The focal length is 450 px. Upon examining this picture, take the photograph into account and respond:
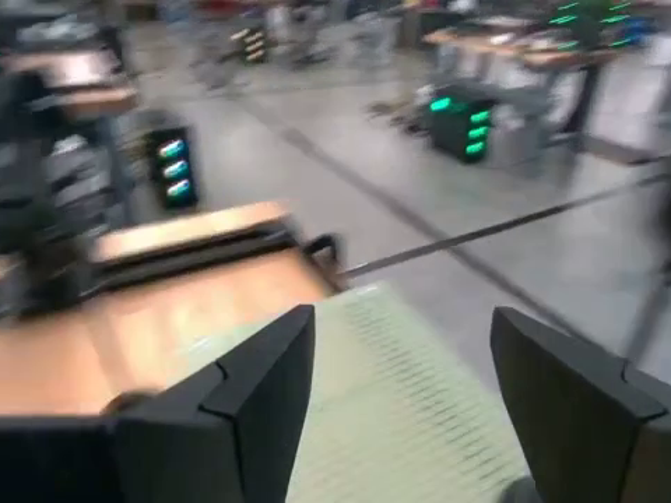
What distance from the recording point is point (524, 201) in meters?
2.819

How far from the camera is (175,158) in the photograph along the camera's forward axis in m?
2.619

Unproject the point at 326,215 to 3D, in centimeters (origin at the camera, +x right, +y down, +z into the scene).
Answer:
(-4.8, -21.0, 266.9)

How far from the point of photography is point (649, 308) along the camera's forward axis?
1.921 meters

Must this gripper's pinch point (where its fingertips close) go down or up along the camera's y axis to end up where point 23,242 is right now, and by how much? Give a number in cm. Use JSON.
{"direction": "up", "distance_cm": 2.9}

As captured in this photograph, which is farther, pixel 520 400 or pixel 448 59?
pixel 448 59

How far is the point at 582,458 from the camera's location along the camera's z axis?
0.068 m

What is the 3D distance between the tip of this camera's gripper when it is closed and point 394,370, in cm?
44.1

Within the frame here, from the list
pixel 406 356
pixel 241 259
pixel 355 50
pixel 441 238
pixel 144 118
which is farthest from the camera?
pixel 355 50

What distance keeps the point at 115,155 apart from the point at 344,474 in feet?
5.887

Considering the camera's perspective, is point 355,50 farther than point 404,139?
Yes

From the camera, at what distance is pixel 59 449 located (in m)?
0.035

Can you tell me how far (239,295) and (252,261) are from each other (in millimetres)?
91

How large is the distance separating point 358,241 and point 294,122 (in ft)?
7.061

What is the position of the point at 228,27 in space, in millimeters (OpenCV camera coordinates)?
(-1291, -2732, 5564)

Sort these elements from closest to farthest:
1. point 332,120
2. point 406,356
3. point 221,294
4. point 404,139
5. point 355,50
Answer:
point 406,356 → point 221,294 → point 404,139 → point 332,120 → point 355,50

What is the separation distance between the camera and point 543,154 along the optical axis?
3.400 m

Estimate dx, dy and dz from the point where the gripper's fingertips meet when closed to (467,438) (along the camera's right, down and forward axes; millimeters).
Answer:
(116, 170, 340)

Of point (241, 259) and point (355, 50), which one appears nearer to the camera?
point (241, 259)

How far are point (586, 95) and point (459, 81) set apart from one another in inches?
37.25

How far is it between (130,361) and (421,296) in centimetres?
157.0

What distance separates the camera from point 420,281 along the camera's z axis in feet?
6.929

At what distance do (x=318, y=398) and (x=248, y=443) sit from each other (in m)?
0.465

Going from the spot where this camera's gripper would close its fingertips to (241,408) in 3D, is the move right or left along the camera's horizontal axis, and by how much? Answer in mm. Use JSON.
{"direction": "left", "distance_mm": 31}

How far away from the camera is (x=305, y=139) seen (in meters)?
3.792

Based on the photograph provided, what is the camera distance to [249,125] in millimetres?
4093

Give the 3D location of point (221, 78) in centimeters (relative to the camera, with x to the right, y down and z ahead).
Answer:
(-132.6, -202.8, 538.9)
